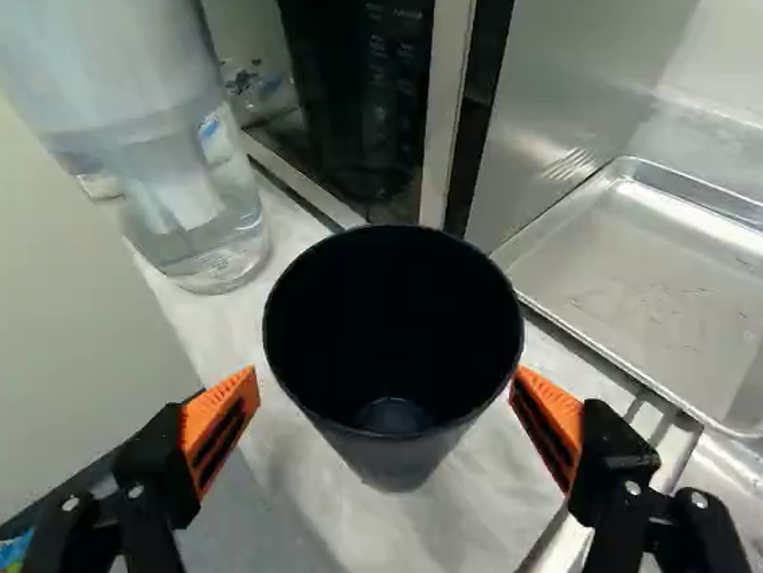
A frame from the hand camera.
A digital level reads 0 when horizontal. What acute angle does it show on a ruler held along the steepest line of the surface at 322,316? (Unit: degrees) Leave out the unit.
86
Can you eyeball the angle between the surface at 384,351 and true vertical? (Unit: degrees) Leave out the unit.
6
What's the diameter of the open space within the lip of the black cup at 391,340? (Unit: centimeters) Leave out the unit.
8.2
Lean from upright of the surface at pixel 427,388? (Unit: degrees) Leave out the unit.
6
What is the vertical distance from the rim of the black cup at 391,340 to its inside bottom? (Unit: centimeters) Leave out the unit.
15.5
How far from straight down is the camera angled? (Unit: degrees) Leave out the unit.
40
